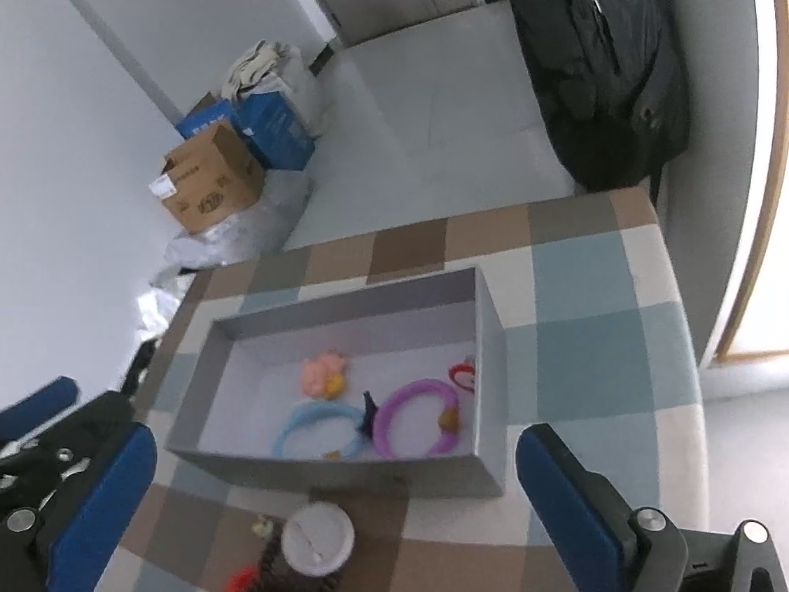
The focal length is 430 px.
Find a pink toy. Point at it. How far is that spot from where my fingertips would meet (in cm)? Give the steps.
Where the fingertips would meet: at (342, 419), depth ~ 12.9 cm
Pink toy: at (320, 377), depth ~ 26.3 cm
Ahead = object depth - fingertip depth = 26.3 - 12.9 = 13.4 cm
Right of the fingertips ~ -1.2 cm
Down from the fingertips ~ 1.1 cm
Distance = sqrt(ahead**2 + right**2 + down**2) = sqrt(13.4**2 + (-1.2)**2 + 1.1**2) = 13.5 cm
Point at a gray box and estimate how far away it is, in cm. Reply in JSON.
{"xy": [398, 333], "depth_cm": 25.4}
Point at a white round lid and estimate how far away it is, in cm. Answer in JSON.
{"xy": [317, 539], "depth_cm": 20.2}
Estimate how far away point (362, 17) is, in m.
2.099
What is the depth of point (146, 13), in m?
1.197
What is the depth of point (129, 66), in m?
1.160
